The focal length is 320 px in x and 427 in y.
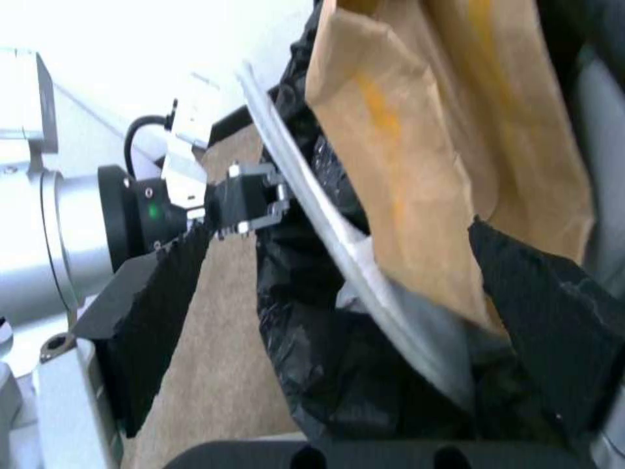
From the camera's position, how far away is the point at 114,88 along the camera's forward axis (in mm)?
887

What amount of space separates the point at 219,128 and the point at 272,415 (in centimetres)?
64.7

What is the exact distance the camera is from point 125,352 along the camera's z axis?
71 mm

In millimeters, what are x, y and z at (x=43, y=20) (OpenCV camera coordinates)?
(-641, -383, 755)

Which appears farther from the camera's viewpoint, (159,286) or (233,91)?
(233,91)

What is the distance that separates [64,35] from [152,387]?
3.219 ft

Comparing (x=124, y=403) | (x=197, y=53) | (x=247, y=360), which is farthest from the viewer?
(x=197, y=53)

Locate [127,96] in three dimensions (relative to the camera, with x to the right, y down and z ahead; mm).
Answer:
(-531, -298, 904)

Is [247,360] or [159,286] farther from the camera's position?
[247,360]

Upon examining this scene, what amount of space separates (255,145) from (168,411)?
0.557m

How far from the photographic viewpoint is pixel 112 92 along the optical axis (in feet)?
2.935

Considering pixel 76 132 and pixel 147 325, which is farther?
pixel 76 132

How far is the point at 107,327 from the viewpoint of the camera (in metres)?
0.070

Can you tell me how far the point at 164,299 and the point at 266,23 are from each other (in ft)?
2.477

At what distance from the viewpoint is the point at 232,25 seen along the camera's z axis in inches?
29.32

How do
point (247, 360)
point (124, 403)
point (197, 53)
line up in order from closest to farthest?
1. point (124, 403)
2. point (247, 360)
3. point (197, 53)

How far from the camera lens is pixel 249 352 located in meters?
0.681

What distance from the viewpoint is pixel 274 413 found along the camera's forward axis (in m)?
0.608

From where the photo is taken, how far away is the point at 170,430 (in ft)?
2.436

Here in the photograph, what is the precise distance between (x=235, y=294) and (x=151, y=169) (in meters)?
0.546

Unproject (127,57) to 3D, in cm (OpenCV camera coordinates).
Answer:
(-47.7, -34.3, 81.5)

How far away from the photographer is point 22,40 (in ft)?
2.546

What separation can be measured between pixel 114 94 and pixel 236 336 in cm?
64.1
